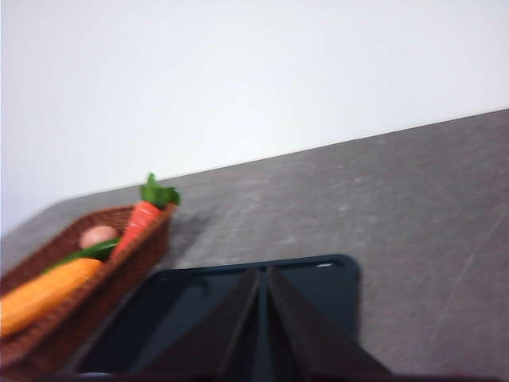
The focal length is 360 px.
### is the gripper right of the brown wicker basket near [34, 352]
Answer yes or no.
yes

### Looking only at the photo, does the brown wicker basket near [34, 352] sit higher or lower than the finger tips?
lower

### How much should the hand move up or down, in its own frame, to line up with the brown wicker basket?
down: 0.187 meters

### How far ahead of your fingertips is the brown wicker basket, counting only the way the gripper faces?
0.150 meters

